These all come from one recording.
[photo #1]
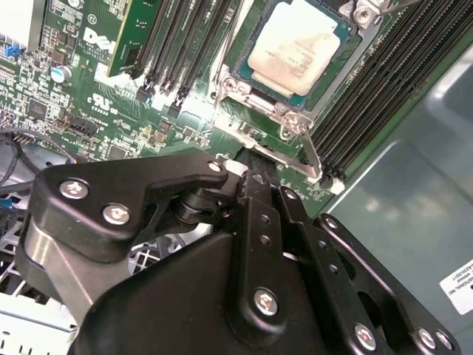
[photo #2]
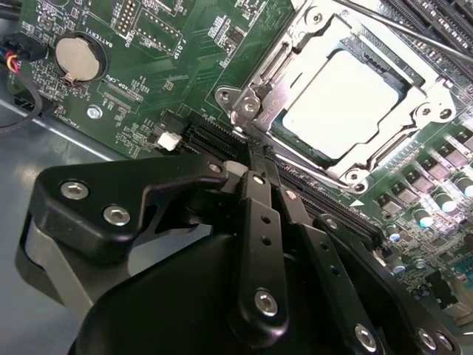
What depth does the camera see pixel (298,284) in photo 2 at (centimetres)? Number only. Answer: 8.2
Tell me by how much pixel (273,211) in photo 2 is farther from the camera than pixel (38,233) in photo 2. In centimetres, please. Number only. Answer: 3.1
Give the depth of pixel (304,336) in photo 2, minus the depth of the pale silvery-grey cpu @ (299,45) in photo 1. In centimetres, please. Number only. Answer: -10.0
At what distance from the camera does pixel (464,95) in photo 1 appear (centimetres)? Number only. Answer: 16.6
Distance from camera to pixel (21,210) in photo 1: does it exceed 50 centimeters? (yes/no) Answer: no
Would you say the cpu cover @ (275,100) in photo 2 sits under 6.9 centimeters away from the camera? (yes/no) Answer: no
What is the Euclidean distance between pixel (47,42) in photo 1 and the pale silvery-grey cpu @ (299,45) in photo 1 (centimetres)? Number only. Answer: 15.1
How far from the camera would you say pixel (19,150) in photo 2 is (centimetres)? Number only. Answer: 13.5
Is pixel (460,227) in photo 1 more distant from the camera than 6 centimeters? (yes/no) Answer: yes
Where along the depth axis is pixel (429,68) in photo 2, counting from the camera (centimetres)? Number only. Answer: 13.0
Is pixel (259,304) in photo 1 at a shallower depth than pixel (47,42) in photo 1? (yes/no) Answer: yes
